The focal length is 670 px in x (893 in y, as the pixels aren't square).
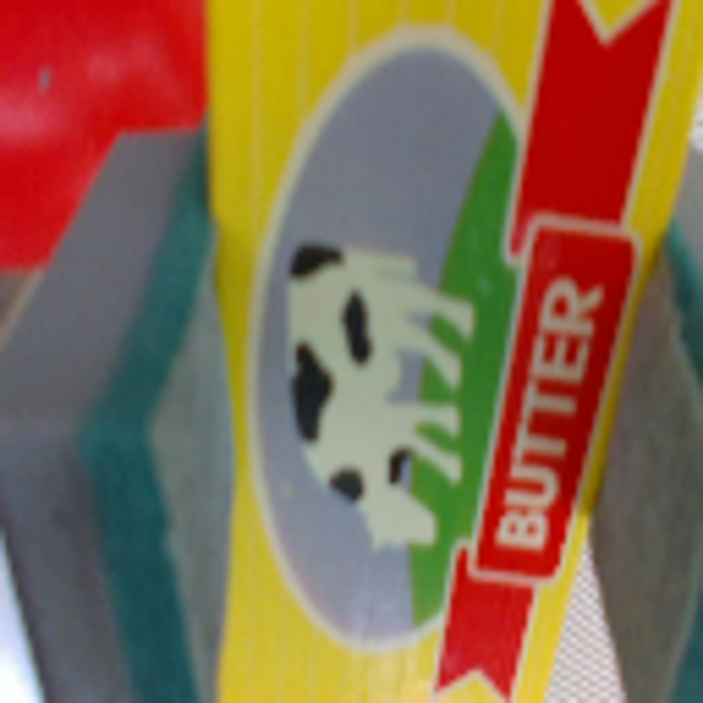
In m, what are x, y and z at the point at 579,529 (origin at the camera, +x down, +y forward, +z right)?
(0.015, 0.079, 0.027)

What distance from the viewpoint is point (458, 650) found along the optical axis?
0.280 ft

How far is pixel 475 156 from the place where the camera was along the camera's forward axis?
0.210 feet

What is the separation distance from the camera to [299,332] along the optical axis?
70 millimetres

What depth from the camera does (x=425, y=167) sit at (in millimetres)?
64

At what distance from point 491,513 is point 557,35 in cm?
4.0

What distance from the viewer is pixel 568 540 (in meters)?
0.08

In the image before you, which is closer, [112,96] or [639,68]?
[639,68]

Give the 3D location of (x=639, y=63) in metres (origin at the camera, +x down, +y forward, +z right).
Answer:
(-0.020, 0.061, 0.026)

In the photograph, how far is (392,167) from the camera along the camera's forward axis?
6.4 cm

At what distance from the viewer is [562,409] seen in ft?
0.24

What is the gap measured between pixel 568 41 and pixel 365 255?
2.4cm

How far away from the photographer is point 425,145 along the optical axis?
0.209 feet

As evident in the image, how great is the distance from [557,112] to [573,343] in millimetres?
19

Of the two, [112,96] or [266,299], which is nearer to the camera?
[266,299]

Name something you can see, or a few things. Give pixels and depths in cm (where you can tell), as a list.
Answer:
- butter box [414, 359]: 7.1 cm
- tomato [85, 123]
